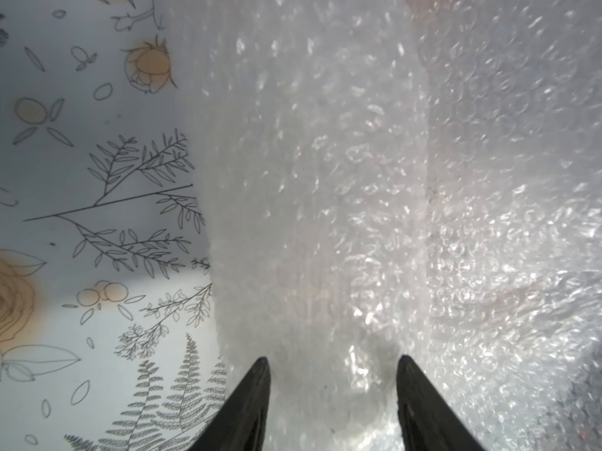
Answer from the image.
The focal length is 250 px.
Q1. Could you tell me how far to the left or right the bubble wrap sheet at pixel x=540, y=301 is from the fingers? Report lengths in cm.
A1. Right 10.4 centimeters.

Q2. find the forward offset of the bubble wrap sheet at pixel x=540, y=301 from the fingertips along the gripper's pointing direction
Report lengths in cm.
A2. 3.3 centimeters.

